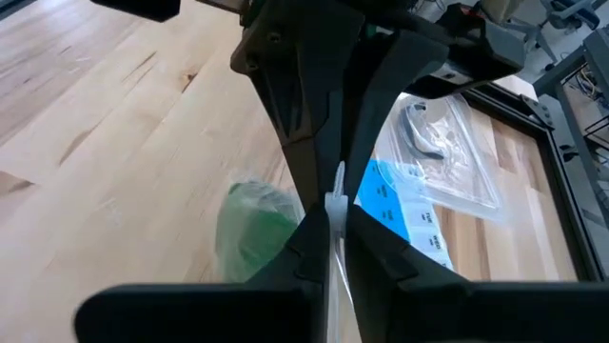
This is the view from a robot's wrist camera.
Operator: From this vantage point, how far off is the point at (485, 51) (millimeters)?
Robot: The point at (485, 51) sits about 133 millimeters away.
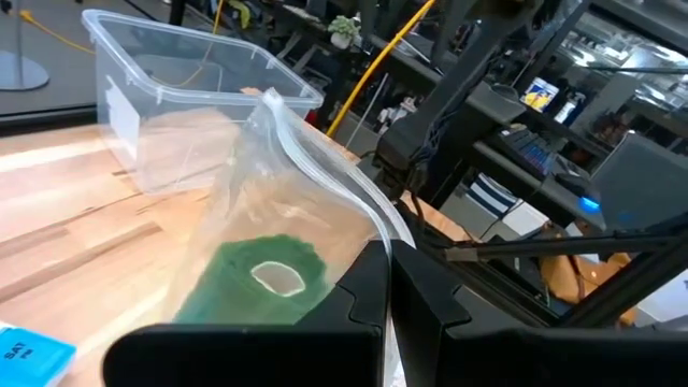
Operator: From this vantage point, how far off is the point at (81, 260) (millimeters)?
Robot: The point at (81, 260) sits about 320 millimeters away.
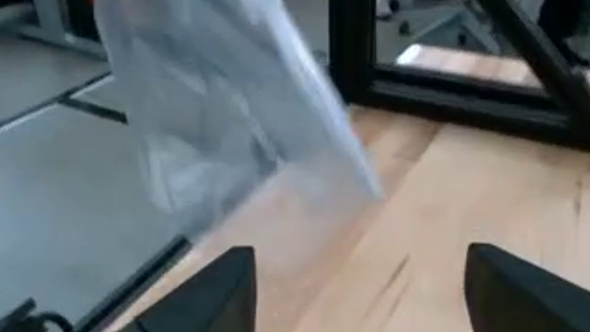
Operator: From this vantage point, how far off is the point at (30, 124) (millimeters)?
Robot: The point at (30, 124) sits about 2379 millimeters away.
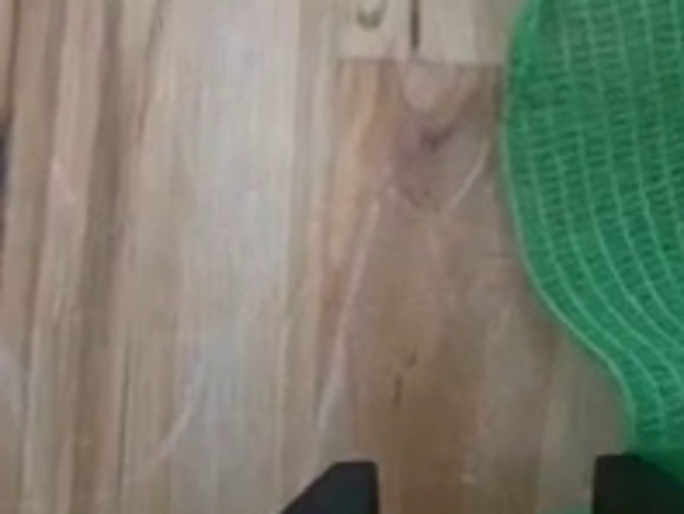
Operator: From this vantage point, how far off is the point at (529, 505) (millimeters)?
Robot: The point at (529, 505) sits about 103 millimeters away.
